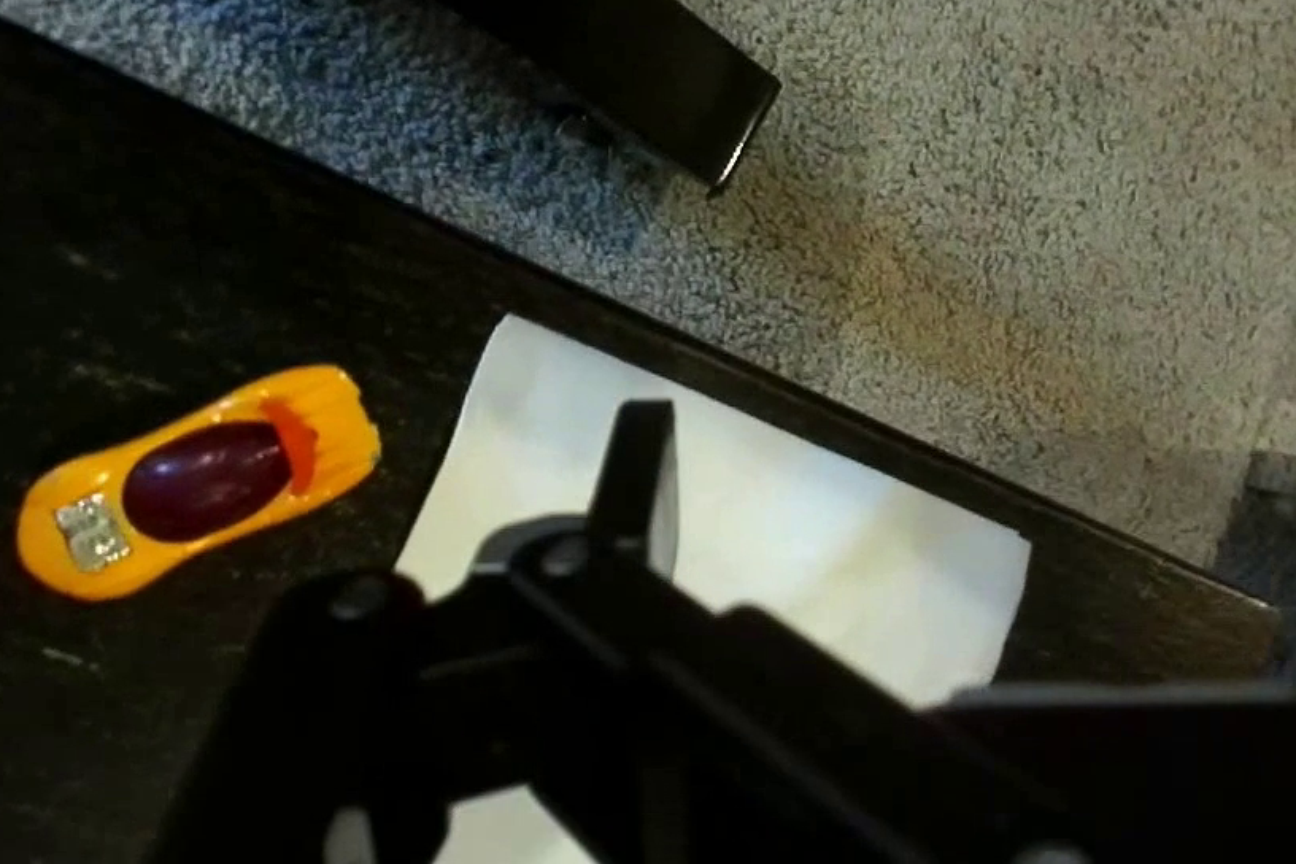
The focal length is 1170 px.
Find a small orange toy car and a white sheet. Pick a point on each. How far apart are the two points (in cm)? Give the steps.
Small orange toy car: at (267, 453), depth: about 25.0 cm
White sheet: at (818, 540), depth: about 31.4 cm
Gap across the image: about 12.5 cm
Depth gap = 31.4 - 25.0 = 6.4 cm
Straight-line distance = sqrt(gap across the image^2 + depth gap^2) = sqrt(12.5^2 + 6.4^2) = 14.0 cm
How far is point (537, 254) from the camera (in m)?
0.679
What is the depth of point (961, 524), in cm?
32.9
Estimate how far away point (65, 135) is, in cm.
25.2
